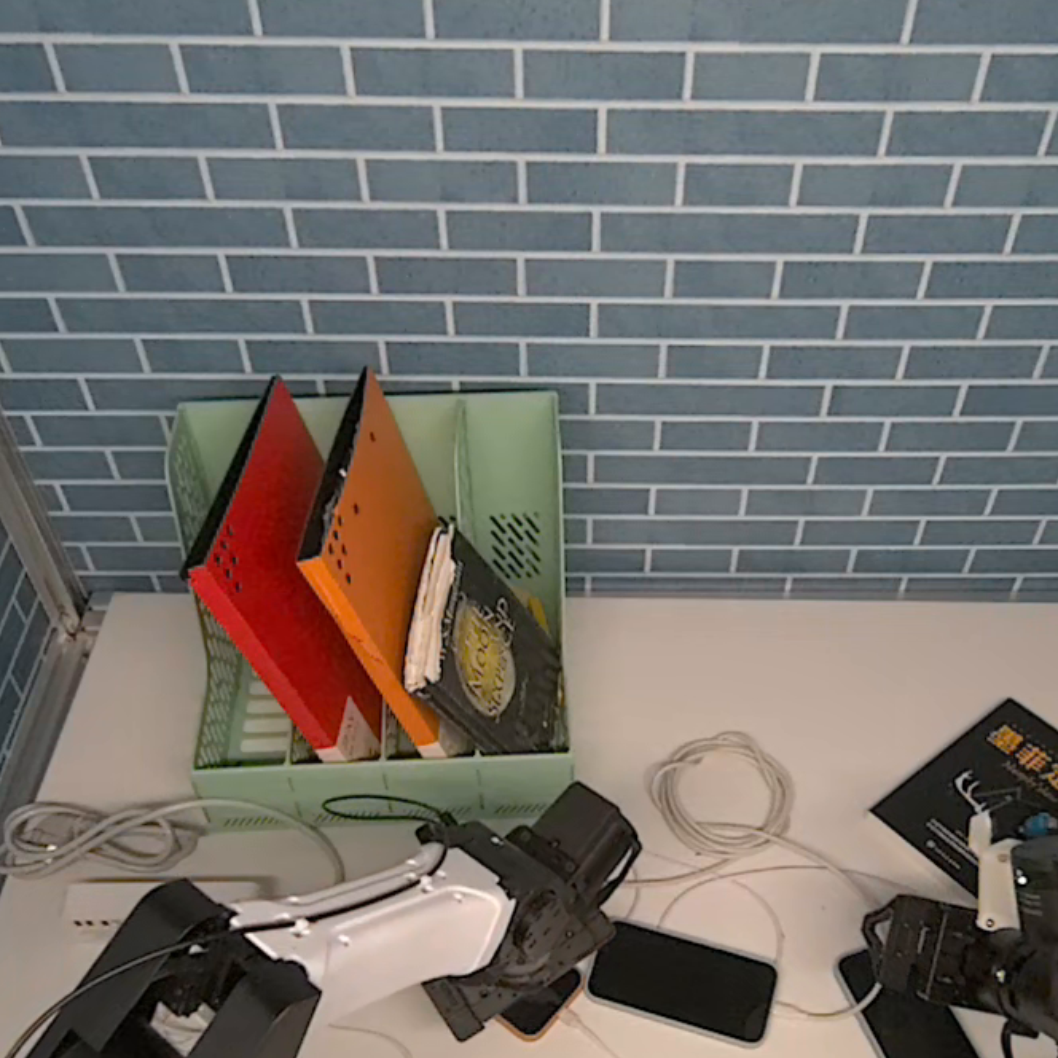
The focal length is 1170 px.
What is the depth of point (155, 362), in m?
1.049
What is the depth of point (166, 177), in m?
0.920
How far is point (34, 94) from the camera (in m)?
0.874
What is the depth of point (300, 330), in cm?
102.7
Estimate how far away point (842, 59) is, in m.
0.850
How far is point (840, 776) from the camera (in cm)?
108.6
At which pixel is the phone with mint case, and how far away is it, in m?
(708, 983), 0.951 m
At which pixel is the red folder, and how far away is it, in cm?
(244, 555), 86.4 cm
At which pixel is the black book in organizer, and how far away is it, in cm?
(481, 650), 98.5 cm
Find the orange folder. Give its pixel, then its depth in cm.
(372, 531), 95.7 cm
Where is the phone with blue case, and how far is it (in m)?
(924, 1050), 0.916 m
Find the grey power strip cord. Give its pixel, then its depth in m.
(39, 835), 1.016 m
